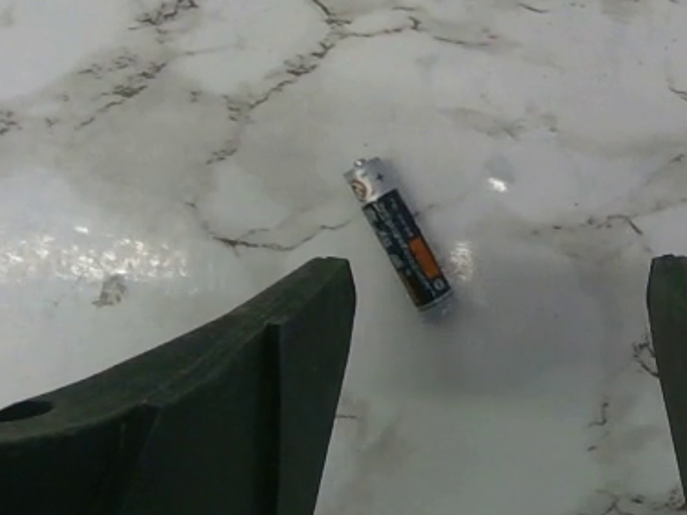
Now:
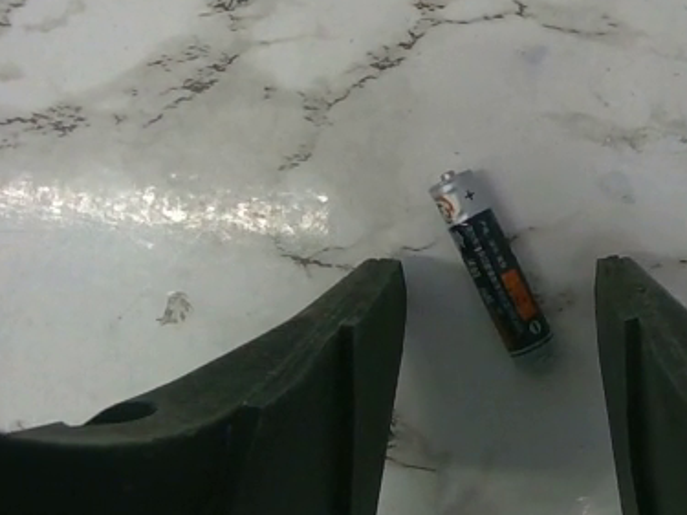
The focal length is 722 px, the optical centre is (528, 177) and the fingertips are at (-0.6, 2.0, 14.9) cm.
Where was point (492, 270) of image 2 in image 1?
[401, 238]
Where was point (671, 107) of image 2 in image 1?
[541, 103]
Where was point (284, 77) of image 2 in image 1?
[209, 83]
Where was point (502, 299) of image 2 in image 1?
[411, 262]
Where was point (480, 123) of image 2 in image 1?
[385, 119]
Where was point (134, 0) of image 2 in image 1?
[64, 16]
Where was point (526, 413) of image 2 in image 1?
[433, 358]
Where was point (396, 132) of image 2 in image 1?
[312, 128]
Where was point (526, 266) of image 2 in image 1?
[428, 236]
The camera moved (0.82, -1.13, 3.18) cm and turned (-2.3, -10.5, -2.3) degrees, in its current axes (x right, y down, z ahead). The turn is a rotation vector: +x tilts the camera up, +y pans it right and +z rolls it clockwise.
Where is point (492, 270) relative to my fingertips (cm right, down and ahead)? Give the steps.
In image 1: (401, 238)
Lens distortion: small
Without the rotation = (401, 238) rotated by (2.3, 10.5, 2.3) degrees = (533, 206)
Shift in y = 206 - 270 = -64 px
Pixels from centre = 206 - 177 = 29 px
Depth = (focal length * move down - pixels from centre * move ahead) / shift = (722 * (-1.13) - 29 * 3.18) / (-64) = (-815.86 - 92.22) / (-64) = -908.08 / (-64) = 14.2 cm
Right of the camera = (x - centre x) * depth / focal length = (492 - 528) * 14.2 / 722 = -0.7 cm
Down from the camera = (y - centre y) * depth / focal length = (270 - 177) * 14.2 / 722 = 1.8 cm
Offset = (right, down, depth) - fingertips = (-0.7, 1.8, 14.2) - (-0.6, 2.0, 14.9) = (-0.1, -0.2, -0.7) cm
If I closed now, would that point be between the fingertips? yes
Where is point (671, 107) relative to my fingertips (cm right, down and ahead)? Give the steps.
In image 1: (541, 103)
Lens distortion: small
Without the rotation = (541, 103) rotated by (2.3, 10.5, 2.3) degrees = (679, 75)
Shift in y = 75 - 107 = -32 px
Pixels from centre = 75 - 177 = -102 px
Depth = (focal length * move down - pixels from centre * move ahead) / shift = (722 * (-1.13) - (-102) * 3.18) / (-32) = (-815.86 - (-324.36)) / (-32) = -491.5 / (-32) = 15.4 cm
Right of the camera = (x - centre x) * depth / focal length = (671 - 528) * 15.4 / 722 = 3.1 cm
Down from the camera = (y - centre y) * depth / focal length = (107 - 177) * 15.4 / 722 = -1.5 cm
Offset = (right, down, depth) - fingertips = (3.1, -1.5, 15.4) - (-0.6, 2.0, 14.9) = (3.7, -3.5, 0.5) cm
If I closed now, would that point be between the fingertips? no
